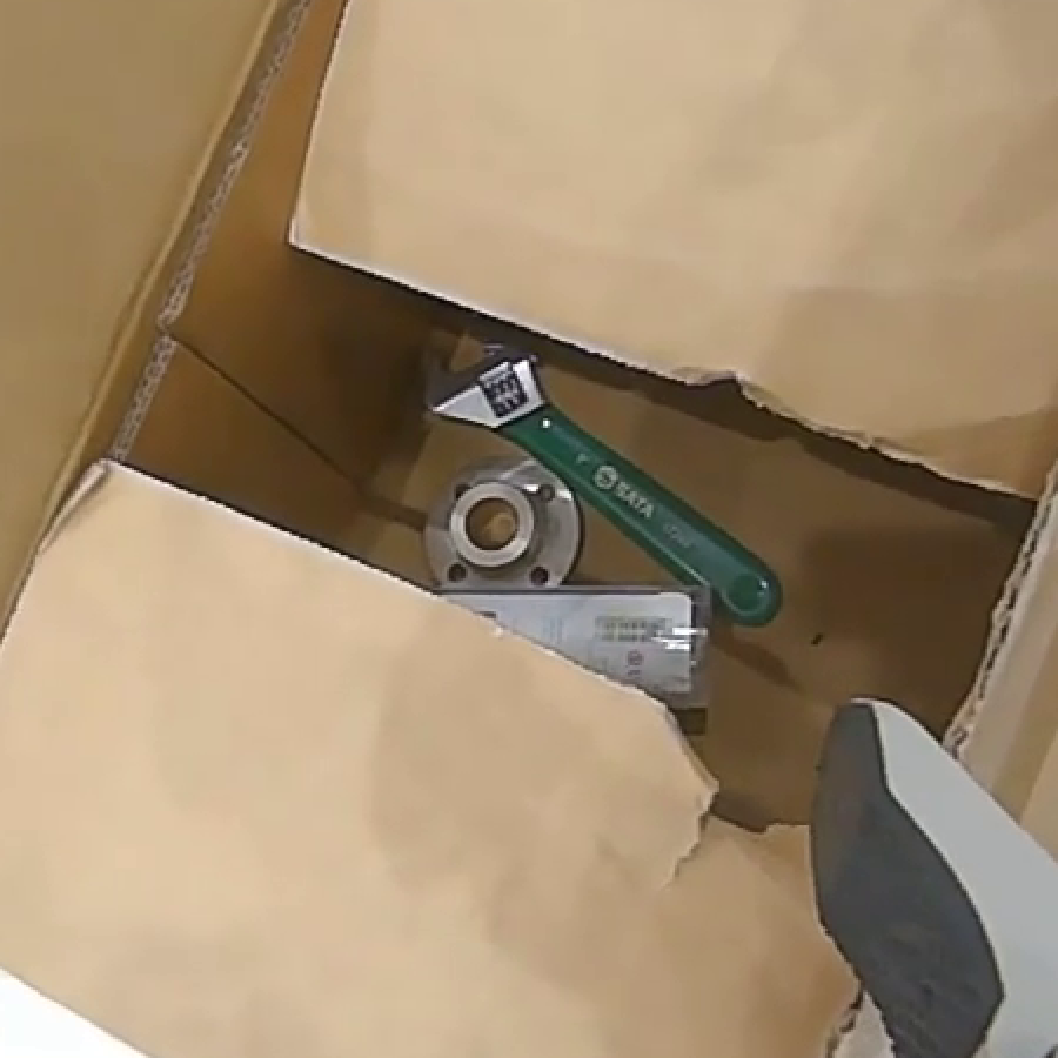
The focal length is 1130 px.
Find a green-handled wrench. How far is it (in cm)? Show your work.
Pixel: (504, 396)
Opposite edges: (465, 373), (782, 592)
Apparent span = √((782 − 465)² + (592 − 373)²) = 385 px
Actual span ≈ 13.4 cm
Depth = focal length × actual span ÷ apparent span = 1130 × 13.4 ÷ 385 = 39.3 cm
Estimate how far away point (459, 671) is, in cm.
23.4
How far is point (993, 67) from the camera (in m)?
0.226
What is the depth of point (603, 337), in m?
0.274
